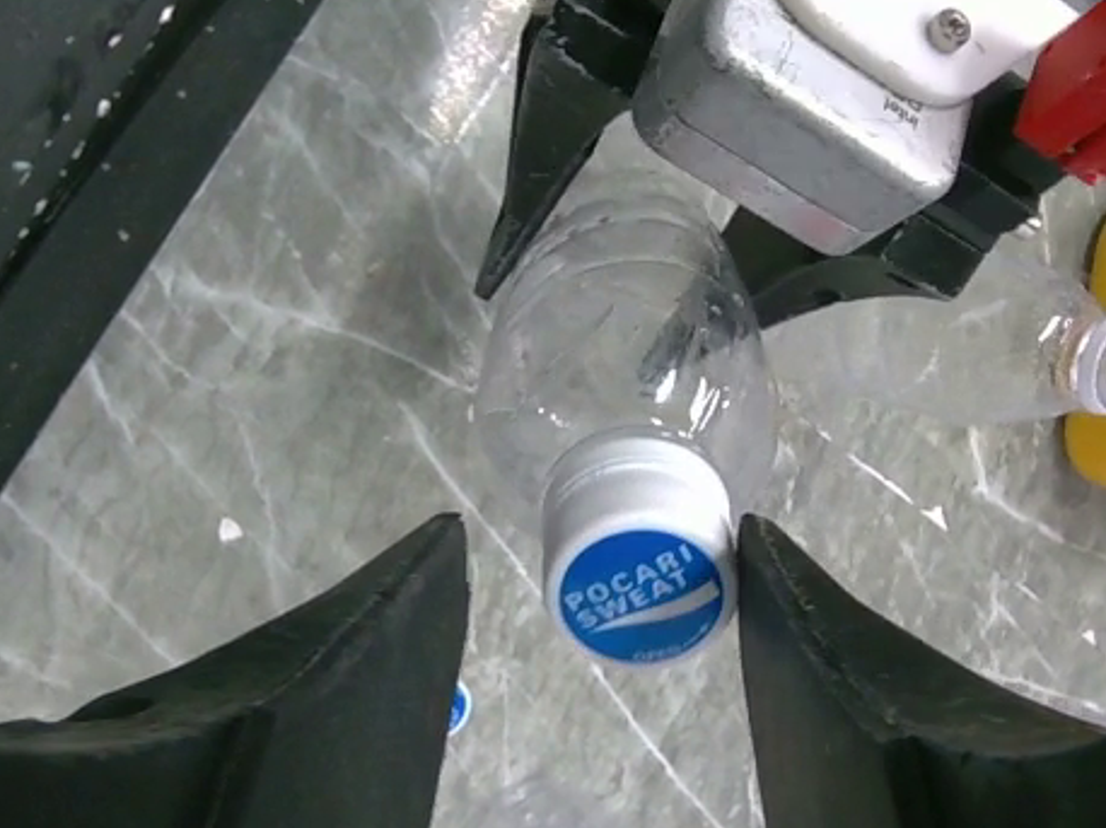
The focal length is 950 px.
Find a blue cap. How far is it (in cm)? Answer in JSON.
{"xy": [638, 585], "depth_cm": 13.9}
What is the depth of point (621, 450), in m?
0.15
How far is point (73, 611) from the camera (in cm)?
33.9
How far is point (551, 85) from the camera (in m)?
0.19
